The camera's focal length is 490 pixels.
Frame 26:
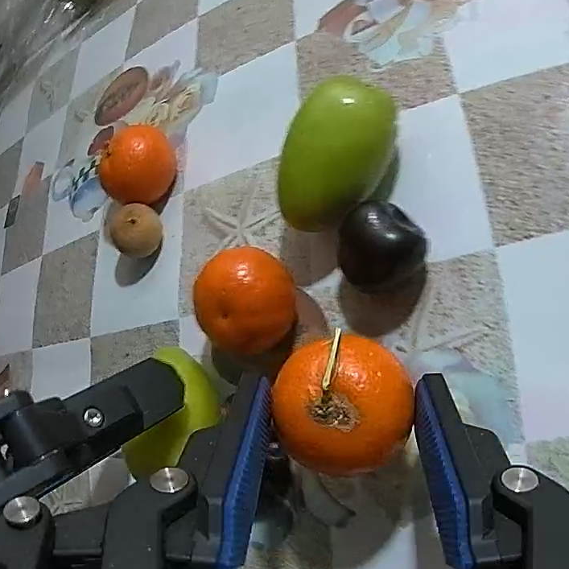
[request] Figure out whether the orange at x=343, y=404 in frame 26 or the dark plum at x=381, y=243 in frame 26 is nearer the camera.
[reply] The orange.
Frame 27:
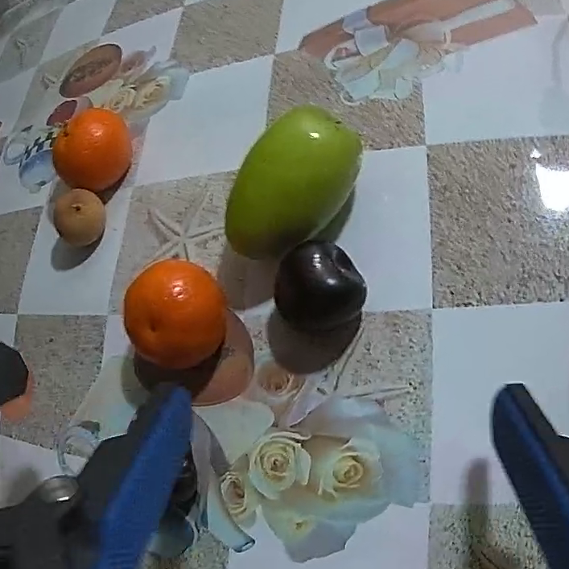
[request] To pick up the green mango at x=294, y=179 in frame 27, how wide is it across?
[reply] Approx. 1.4 inches.
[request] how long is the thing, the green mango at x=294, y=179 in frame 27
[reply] Approx. 2.1 inches.
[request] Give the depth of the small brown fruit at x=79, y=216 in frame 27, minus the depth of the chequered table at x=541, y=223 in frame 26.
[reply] 1.8 inches.
